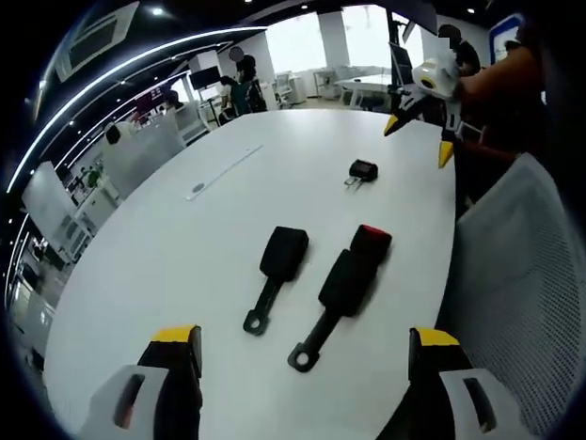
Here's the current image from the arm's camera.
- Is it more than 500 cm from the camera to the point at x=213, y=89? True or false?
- false
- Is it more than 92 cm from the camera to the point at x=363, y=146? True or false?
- false
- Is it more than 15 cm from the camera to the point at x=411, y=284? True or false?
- true
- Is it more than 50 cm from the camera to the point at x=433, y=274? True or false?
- false
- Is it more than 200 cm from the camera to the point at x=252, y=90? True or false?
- true
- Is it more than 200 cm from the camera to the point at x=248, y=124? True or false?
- false
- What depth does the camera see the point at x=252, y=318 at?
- 22.9 cm
